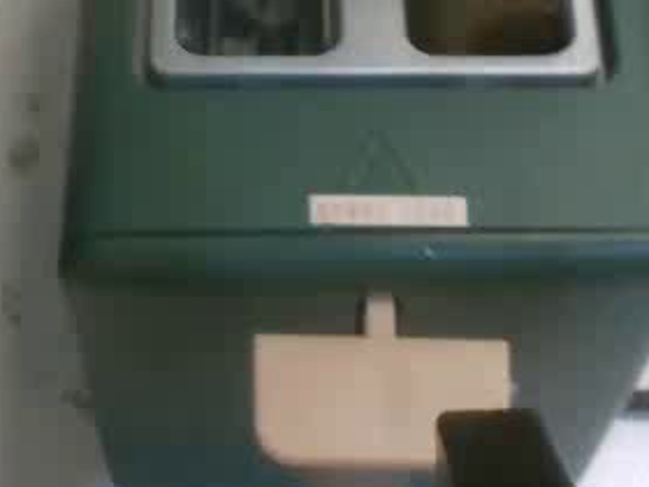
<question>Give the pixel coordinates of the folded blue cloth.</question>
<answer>No folded blue cloth visible</answer>
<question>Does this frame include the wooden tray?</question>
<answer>No</answer>
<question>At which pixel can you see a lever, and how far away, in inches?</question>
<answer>[381, 400], 10.7 inches</answer>
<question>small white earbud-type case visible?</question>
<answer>No</answer>
